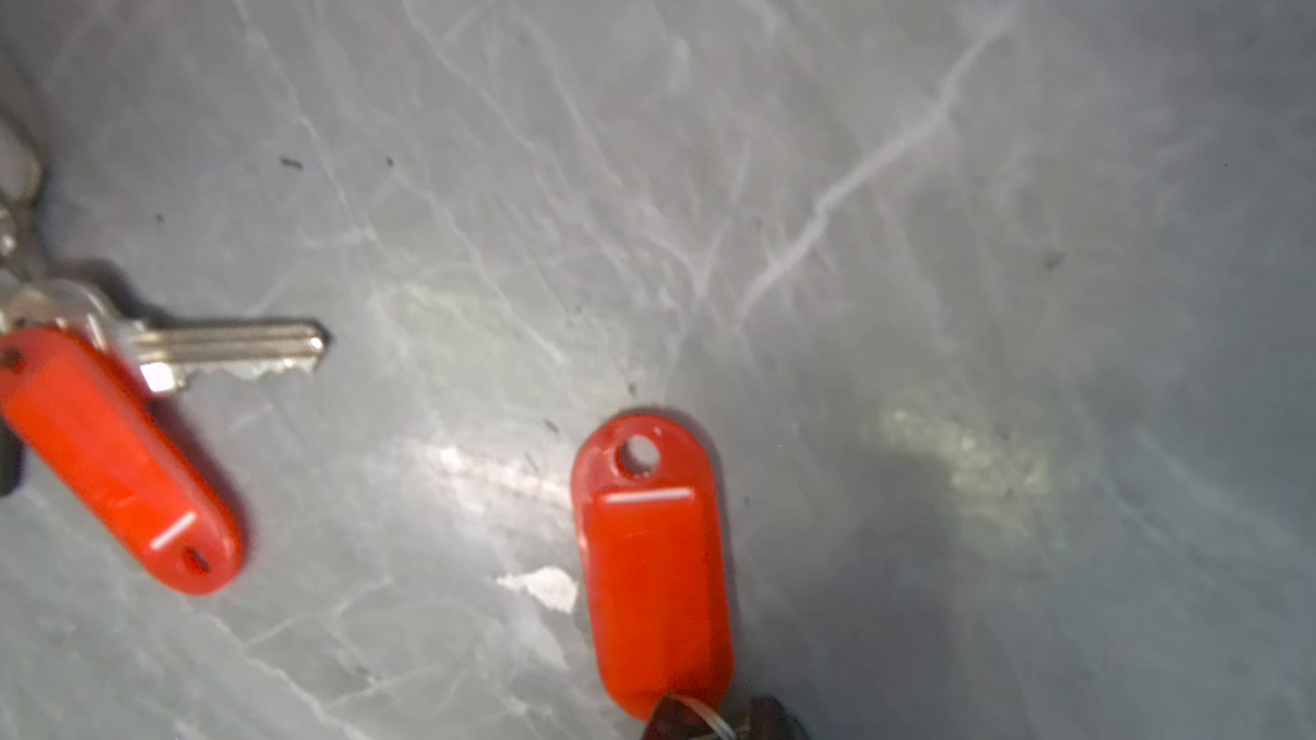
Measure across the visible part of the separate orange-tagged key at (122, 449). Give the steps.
Real span ≈ 1.8 cm
Opposite edges: (76, 494), (154, 420)
Apparent span = sqrt((154 - 76)^2 + (494 - 420)^2) = 108 px
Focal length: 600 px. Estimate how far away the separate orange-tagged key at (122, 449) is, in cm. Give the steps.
Distance = focal length * real span / apparent span = 600 * 1.8 / 108 = 10.0 cm
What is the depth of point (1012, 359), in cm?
8.2
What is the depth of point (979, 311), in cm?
8.1
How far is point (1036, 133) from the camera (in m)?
0.08
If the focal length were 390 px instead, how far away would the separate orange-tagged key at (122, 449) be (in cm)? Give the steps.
Distance = focal length * real span / apparent span = 390 * 1.8 / 108 = 6.5 cm
